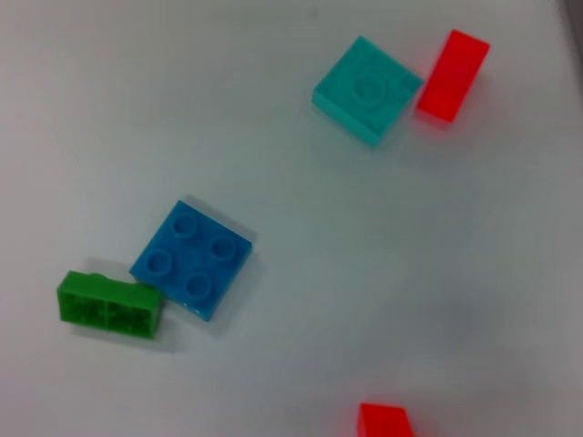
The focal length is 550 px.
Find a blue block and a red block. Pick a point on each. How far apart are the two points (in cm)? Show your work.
Blue block: at (193, 259), depth ~ 18.9 cm
Red block: at (465, 52), depth ~ 20.7 cm
Gap across the image ~ 12.4 cm
Depth gap = 20.7 - 18.9 = 1.8 cm
Straight-line distance = sqrt(gap across the image**2 + depth gap**2) = sqrt(12.4**2 + 1.8**2) = 12.5 cm
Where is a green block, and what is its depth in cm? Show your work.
Pixel: (94, 300)
Edges: (57, 292), (159, 314)
Size in pixels = sqrt((159 - 57)**2 + (314 - 292)**2) = 104 px
Physical size ~ 3.2 cm
Distance from the camera = focal length * physical size / size in pixels = 550 * 3.2 / 104 = 16.9 cm
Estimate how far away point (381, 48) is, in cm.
23.1
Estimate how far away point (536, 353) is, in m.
0.199
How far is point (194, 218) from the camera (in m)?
0.191
